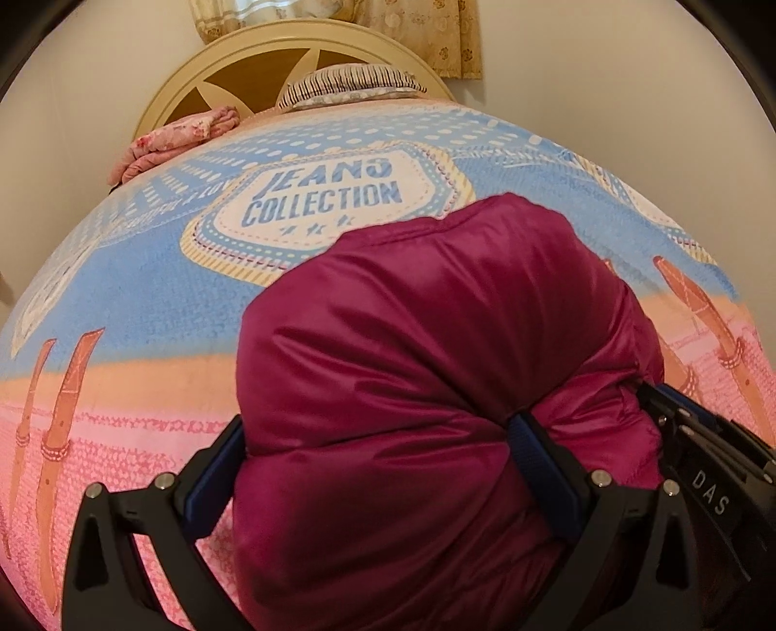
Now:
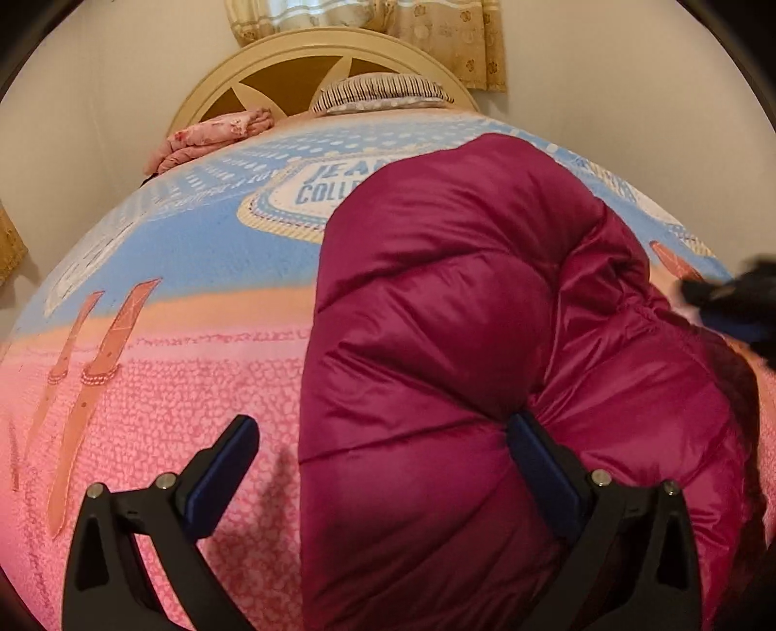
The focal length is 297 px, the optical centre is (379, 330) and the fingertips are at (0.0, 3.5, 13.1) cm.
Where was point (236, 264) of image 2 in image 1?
[173, 316]
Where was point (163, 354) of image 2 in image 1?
[105, 436]
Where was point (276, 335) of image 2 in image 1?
[211, 425]
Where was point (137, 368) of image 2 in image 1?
[84, 451]
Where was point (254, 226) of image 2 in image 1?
[195, 260]
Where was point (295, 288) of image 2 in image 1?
[229, 357]
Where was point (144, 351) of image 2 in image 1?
[89, 430]
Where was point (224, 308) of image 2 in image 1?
[159, 381]
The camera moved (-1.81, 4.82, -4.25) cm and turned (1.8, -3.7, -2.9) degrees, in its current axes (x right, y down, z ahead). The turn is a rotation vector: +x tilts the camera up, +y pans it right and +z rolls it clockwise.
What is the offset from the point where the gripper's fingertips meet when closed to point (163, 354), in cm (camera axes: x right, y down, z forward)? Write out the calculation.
Same point in image 1: (105, 436)
Lens distortion: too large to triangulate
Depth ≈ 17.6 cm
Right of the camera ≈ -15.9 cm
Down from the camera ≈ 1.7 cm
Offset = (right, down, depth) - fingertips = (-15.9, 1.7, 17.6) - (0.0, 3.5, 13.1) = (-15.9, -1.8, 4.5) cm
Between the fingers? no
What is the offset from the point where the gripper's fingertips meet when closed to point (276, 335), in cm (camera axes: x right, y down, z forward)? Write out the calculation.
Same point in image 1: (211, 425)
Lens distortion: too large to triangulate
Depth ≈ 18.1 cm
Right of the camera ≈ -6.5 cm
Down from the camera ≈ 0.3 cm
Offset = (right, down, depth) - fingertips = (-6.5, 0.3, 18.1) - (0.0, 3.5, 13.1) = (-6.5, -3.2, 5.0) cm
Between the fingers? no
